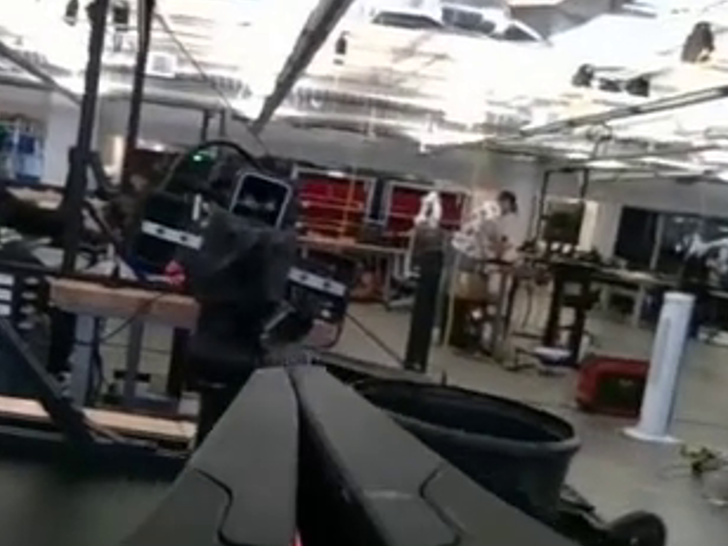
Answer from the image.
**Question:** Give the 3D distance separating the spot at (648, 239) and the spot at (197, 237). Answer in a sentence.
**Answer:** The spot at (648, 239) and the spot at (197, 237) are 5.26 meters apart.

**Question:** Work out whether the spot at (400, 95) or the spot at (270, 412) is the more distant one. Answer in a sentence.
**Answer:** From the camera's viewpoint, the farther of the spot at (400, 95) and the spot at (270, 412) is the spot at (400, 95).

**Question:** Does the spot at (197, 237) appear closer to the camera than the spot at (648, 239) in this picture?
**Answer:** Yes.

**Question:** Would you say the spot at (592, 211) sits under 13 meters away from the camera?
**Answer:** Yes.

**Question:** How far off is the spot at (166, 60) from whoever took this picture? Answer in a sentence.
**Answer:** The depth at the spot at (166, 60) is 4.92 meters.

